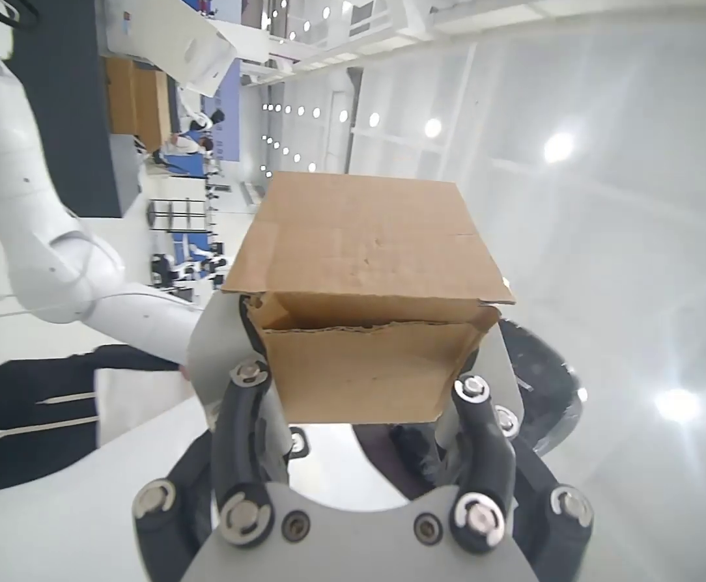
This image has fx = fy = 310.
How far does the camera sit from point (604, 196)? 5.12m
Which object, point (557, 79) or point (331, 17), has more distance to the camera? point (331, 17)
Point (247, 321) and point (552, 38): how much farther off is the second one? 4.93m
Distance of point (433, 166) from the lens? 7.46m
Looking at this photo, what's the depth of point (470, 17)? 5.50m
